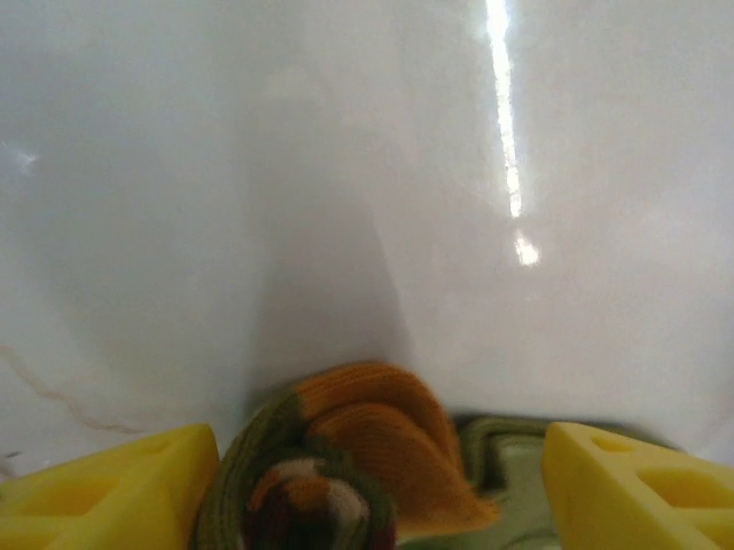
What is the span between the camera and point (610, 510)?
67 mm

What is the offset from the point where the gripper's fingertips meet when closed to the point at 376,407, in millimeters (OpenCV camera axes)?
(0, -5, 8)

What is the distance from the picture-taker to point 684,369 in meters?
0.162

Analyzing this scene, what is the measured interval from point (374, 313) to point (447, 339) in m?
0.024

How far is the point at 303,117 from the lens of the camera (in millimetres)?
77

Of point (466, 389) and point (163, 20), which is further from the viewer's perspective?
point (466, 389)

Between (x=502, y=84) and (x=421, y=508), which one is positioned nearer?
(x=502, y=84)

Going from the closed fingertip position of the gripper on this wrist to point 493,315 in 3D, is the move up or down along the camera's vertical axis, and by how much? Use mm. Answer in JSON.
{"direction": "up", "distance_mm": 24}

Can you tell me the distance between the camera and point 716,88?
4.03 inches

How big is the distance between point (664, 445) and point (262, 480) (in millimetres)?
180

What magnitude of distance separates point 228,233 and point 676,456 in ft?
0.279

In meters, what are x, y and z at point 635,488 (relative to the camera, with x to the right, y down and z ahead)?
(0.038, 0.031, 0.064)

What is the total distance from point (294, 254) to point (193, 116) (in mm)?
31

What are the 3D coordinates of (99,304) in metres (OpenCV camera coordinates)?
(-0.049, 0.005, 0.082)

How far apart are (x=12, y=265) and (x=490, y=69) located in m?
0.090

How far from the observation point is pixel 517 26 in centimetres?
8.1

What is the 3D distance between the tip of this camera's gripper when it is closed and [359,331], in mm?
25

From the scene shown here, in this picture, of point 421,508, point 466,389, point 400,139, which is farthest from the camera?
point 466,389

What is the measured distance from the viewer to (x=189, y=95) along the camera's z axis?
7.0 centimetres

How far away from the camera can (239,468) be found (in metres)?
0.084

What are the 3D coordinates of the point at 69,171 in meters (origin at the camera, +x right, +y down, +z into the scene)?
(-0.047, -0.016, 0.070)

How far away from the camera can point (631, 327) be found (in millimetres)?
138

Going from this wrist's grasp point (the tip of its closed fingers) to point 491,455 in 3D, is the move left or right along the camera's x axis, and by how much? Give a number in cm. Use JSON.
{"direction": "right", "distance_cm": 3.3}

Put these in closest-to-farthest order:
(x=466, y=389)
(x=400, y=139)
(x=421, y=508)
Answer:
(x=400, y=139) < (x=421, y=508) < (x=466, y=389)

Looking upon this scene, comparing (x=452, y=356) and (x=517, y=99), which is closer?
(x=517, y=99)

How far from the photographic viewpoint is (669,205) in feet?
0.383
